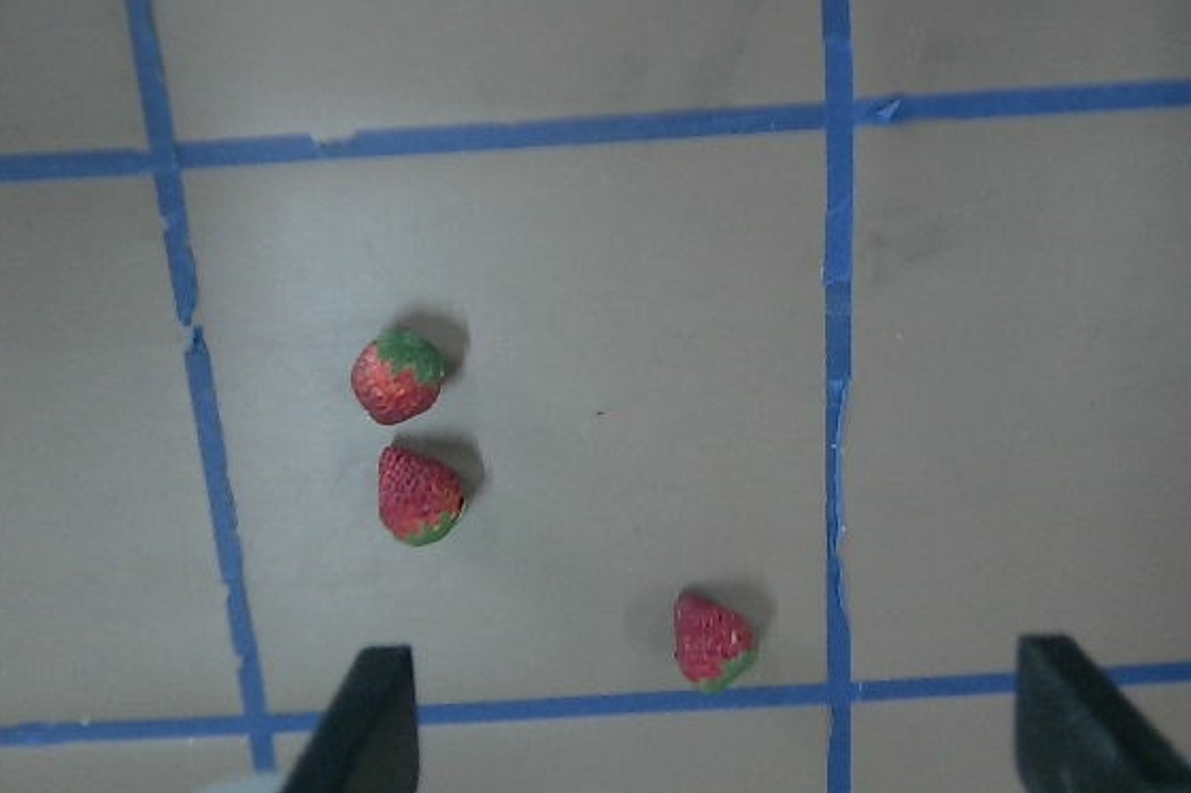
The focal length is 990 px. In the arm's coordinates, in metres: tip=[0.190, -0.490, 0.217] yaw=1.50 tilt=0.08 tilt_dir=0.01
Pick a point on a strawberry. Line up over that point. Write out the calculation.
Strawberry: pixel (713, 638)
Where the gripper would land: (667, 352)
Error right in the image: about 0.015 m
Error up in the image: about -0.109 m
Image right, in the arm's axes = (cos(yaw), sin(yaw)) = (cos(1.50), sin(1.50)) = (0.071, 0.997)
Image up, in the arm's axes = (-sin(yaw), cos(yaw)) = (-0.997, 0.071)
Move = error right * image right + error up * image up = 0.015 * (0.071, 0.997) + (-0.109) * (-0.997, 0.071) = (0.110, 0.007) m
Target = tip + move = (0.190, -0.490) + (0.110, 0.007) = (0.300, -0.483) m
Distance to move = sqrt(0.110^2 + 0.007^2) = 0.110 m
Lined up to begin with (within 0.02 m)? 0.110 >= 0.02, so no
